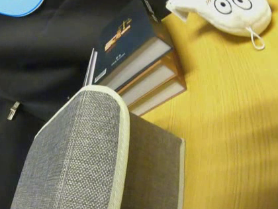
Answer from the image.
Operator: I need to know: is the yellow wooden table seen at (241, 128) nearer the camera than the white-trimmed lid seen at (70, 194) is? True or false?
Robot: false
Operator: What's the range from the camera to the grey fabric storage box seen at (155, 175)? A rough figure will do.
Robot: 25 cm
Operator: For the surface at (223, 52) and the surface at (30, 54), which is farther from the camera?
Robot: the surface at (30, 54)
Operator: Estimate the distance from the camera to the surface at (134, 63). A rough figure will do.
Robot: 35 cm
